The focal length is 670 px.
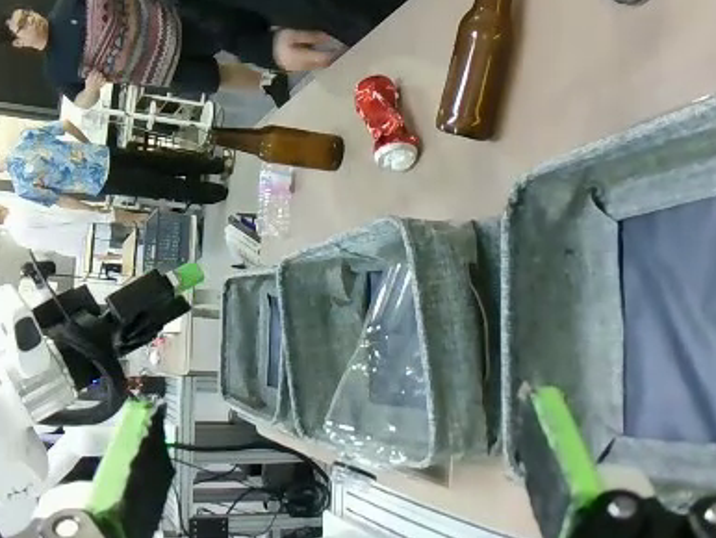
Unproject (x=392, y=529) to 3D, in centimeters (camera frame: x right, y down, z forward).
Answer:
(5.6, 40.8, 99.4)

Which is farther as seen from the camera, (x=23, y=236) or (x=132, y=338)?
(x=23, y=236)

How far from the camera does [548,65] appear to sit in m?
0.558

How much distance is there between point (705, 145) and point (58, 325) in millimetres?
555

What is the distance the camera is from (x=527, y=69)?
58.3cm

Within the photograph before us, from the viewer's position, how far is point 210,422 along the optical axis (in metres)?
2.840

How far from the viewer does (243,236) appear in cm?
331.9

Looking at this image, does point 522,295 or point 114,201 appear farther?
point 114,201

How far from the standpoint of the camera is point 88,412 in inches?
23.63

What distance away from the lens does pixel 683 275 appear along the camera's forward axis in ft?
1.374

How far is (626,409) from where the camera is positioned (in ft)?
1.485

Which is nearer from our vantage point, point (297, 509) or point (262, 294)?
point (262, 294)

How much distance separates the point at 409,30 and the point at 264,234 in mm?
546

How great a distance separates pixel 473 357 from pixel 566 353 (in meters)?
0.096

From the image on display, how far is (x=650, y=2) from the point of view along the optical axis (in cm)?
44.9

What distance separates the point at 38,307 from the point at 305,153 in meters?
0.451

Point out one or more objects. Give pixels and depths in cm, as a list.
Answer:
- Can basket (562, 316): 48.9 cm

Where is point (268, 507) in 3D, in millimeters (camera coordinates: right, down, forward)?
(-348, 947, 2526)
